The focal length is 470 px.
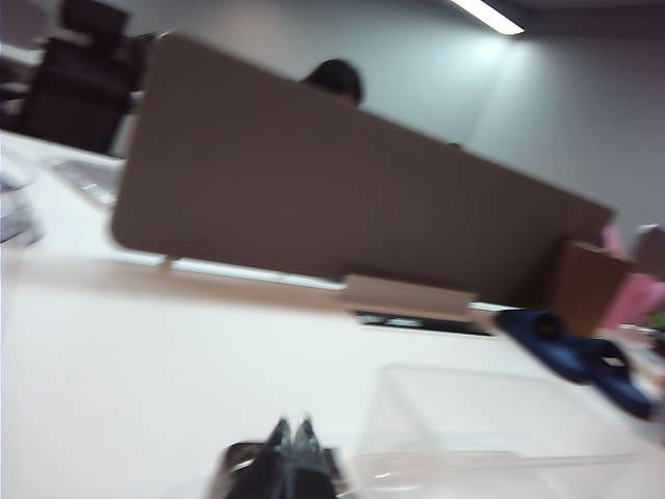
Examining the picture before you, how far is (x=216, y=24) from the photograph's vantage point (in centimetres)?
360.4

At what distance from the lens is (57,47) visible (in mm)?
1946

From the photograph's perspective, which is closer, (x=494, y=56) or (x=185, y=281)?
(x=185, y=281)

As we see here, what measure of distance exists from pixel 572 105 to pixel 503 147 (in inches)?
25.17

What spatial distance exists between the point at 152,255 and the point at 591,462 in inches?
25.29

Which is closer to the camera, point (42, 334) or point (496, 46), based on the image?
point (42, 334)

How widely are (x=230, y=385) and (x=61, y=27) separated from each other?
191.3cm

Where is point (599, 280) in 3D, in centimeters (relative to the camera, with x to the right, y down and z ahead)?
(63.3, 7.2, 116.5)

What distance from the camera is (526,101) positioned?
4.22 metres

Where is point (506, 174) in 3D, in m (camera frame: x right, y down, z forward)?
(0.351, -0.162, 1.003)

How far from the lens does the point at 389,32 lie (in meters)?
4.12

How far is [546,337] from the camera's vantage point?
108.1cm

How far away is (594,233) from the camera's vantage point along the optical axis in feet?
4.05

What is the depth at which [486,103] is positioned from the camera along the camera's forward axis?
15.096ft

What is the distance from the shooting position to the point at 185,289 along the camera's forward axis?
72.8 cm

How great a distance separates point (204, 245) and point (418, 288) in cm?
46.3

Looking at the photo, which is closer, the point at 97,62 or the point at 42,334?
the point at 42,334

